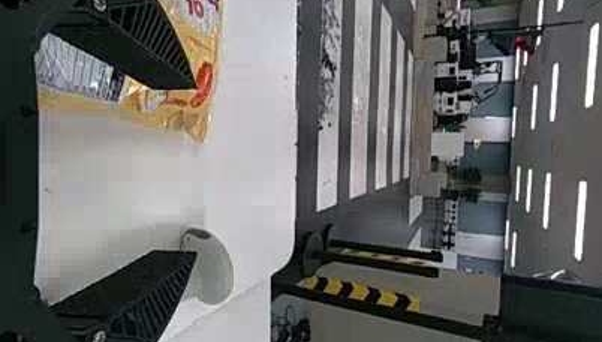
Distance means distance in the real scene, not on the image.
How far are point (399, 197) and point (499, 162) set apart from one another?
30.900ft

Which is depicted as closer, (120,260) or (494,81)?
(120,260)

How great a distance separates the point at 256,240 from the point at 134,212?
8.30 inches

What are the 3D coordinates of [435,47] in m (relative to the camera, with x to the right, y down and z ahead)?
(2.528, -2.333, 6.011)

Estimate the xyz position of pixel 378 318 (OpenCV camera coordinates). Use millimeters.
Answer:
(505, 966, 2112)

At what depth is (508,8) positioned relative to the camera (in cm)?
1216.1

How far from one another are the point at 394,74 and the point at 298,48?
2.87m

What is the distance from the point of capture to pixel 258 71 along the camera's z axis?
47.2cm

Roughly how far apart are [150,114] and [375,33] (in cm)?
377.3

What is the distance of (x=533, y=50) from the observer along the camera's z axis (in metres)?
5.20

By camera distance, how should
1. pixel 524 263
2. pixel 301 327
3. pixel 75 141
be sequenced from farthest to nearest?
pixel 524 263, pixel 301 327, pixel 75 141

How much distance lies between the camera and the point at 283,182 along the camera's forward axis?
0.55 m

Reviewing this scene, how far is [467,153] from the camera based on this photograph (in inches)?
508.88

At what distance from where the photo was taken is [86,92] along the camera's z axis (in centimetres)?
21.4

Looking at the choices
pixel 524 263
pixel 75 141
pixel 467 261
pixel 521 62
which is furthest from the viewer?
pixel 467 261

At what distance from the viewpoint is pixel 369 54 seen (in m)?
3.45

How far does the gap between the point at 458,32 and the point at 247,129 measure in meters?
7.96

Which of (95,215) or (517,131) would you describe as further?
(517,131)

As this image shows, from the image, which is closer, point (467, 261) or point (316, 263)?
point (316, 263)

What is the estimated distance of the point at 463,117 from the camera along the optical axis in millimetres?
9226

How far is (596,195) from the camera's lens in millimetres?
4417

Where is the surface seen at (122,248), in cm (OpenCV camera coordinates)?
(-16.4, 7.1, 30.2)

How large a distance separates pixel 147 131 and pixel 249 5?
0.24 metres
